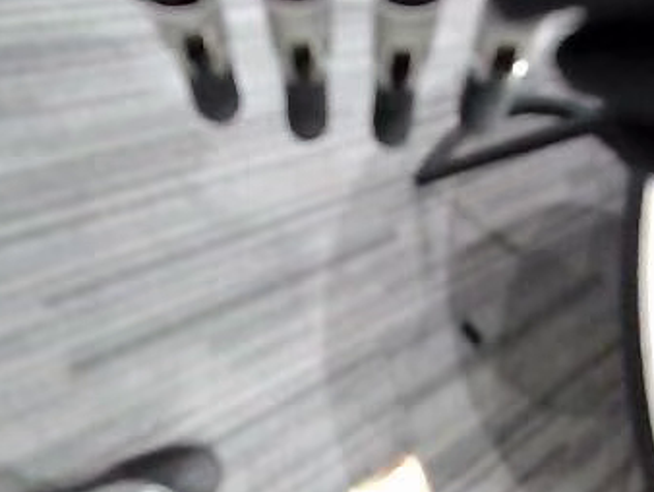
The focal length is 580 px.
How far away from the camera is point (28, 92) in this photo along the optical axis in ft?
1.696

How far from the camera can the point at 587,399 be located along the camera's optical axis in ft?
2.882

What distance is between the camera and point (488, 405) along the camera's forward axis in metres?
0.755

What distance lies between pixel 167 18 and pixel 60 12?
0.489m

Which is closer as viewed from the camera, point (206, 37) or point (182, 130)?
point (206, 37)

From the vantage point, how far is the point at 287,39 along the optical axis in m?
0.142

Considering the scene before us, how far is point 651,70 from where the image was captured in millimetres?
71

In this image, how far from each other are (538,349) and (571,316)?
102 millimetres

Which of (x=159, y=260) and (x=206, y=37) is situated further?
(x=159, y=260)

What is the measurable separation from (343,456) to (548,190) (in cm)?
51.8

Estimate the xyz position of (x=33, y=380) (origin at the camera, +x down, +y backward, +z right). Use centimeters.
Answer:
(11.3, -49.9, -24.4)

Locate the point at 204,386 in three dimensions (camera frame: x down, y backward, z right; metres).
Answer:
(0.136, -0.564, -0.117)

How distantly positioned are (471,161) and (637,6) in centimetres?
71.6

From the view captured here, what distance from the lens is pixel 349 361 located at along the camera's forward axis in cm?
64.9

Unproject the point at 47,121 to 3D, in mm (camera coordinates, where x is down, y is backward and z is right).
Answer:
(-106, -522, -239)

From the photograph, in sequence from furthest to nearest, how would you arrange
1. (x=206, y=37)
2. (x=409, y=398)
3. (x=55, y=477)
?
(x=409, y=398) > (x=55, y=477) > (x=206, y=37)

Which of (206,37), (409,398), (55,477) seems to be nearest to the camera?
(206,37)

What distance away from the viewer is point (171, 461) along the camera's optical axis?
528mm

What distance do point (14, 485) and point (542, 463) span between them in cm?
65.4

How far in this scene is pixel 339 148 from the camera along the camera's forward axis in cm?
67.6

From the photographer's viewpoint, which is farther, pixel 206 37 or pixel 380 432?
pixel 380 432

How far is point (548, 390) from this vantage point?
32.54 inches

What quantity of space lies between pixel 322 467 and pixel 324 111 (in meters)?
0.525
